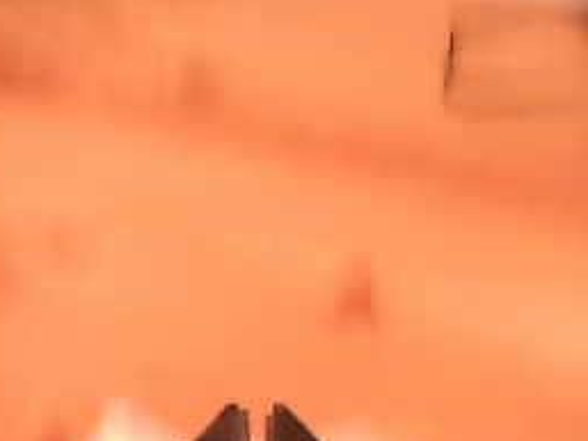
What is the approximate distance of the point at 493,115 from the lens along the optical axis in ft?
1.86

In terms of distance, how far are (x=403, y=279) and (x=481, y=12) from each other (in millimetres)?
263

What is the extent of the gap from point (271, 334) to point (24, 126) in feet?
0.77

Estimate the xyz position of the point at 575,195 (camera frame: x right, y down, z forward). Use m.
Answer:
(0.134, -0.012, 0.506)

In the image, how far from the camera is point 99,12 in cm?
70.3

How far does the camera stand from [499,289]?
1.489 feet

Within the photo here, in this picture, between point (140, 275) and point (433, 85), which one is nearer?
point (140, 275)

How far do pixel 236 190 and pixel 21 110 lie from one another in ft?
0.53

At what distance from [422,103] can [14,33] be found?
0.28 metres

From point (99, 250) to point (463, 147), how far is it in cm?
19.4

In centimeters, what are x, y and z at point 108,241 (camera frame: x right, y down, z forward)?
(-8.9, 1.0, 49.8)

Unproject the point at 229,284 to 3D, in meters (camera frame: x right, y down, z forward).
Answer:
(-0.029, 0.029, 0.467)

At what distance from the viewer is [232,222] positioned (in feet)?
1.65

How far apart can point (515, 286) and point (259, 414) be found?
12.9cm

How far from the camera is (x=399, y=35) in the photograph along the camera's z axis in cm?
64.8

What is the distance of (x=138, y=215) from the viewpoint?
0.51 m

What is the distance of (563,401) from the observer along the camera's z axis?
40.2cm

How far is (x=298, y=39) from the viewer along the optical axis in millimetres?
652

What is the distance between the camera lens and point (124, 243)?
1.630ft
